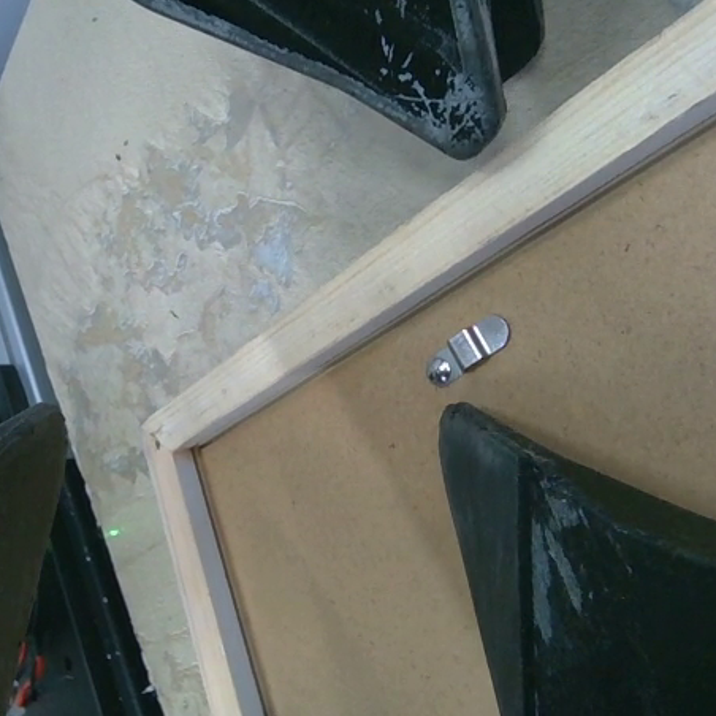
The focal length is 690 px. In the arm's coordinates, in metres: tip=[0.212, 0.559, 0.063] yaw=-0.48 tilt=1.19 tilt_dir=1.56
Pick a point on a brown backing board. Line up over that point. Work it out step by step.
Brown backing board: at (707, 366)
Spot straight below the gripper: (369, 415)
Offset right in the image ≈ 0.075 m
Offset up in the image ≈ 0.009 m
Image right, in the arm's axes = (cos(yaw), sin(yaw)) = (cos(-0.48), sin(-0.48)) = (0.887, -0.462)
Image up, in the arm's axes = (-sin(yaw), cos(yaw)) = (0.462, 0.887)
Move = offset right × image right + offset up × image up = 0.075 × (0.887, -0.462) + 0.009 × (0.462, 0.887) = (0.071, -0.027) m
Target = tip + move = (0.212, 0.559) + (0.071, -0.027) = (0.283, 0.532) m
Length of the move = √(0.071² + (-0.027)²) = 0.076 m
Lined up already (within 0.02 m)? 0.076 ≥ 0.02, so no
